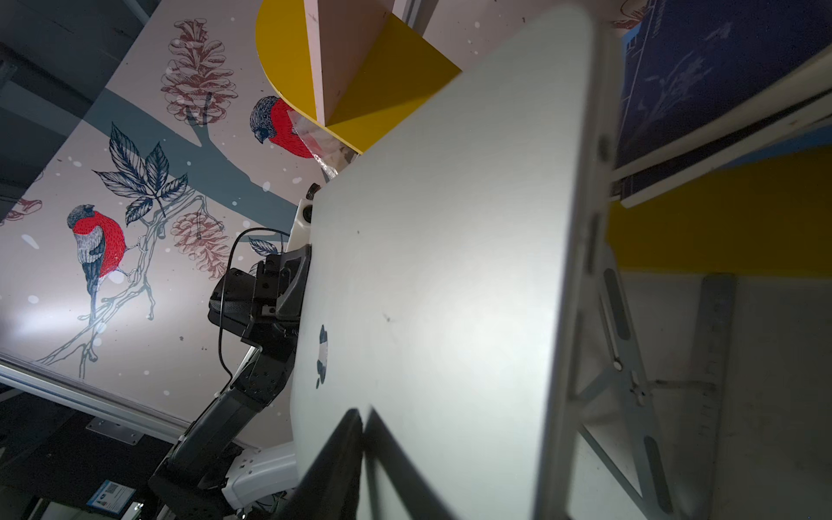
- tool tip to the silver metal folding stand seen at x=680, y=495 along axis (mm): 61
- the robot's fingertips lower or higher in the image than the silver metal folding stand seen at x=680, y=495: higher
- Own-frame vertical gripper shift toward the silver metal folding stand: down
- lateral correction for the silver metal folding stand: right
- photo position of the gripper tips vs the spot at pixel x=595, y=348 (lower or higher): lower
